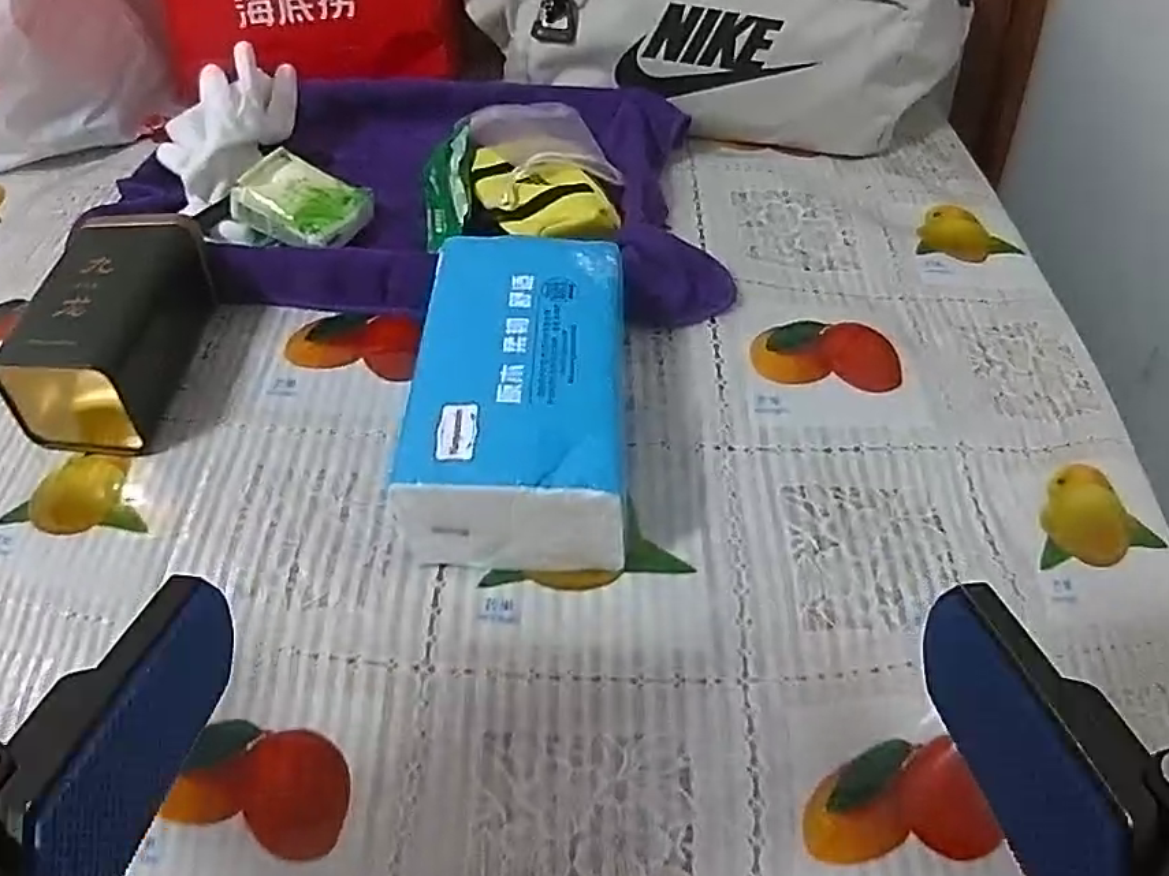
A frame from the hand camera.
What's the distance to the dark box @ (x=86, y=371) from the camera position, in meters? The distance between the lens and the dark box @ (x=86, y=371) is 0.333 meters.
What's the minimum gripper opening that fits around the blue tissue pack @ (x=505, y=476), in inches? The real width of the blue tissue pack @ (x=505, y=476) is roughly 3.4 inches.
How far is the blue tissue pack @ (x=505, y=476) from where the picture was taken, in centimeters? From the viewpoint of this photo, the blue tissue pack @ (x=505, y=476) is 30.4 centimeters away.
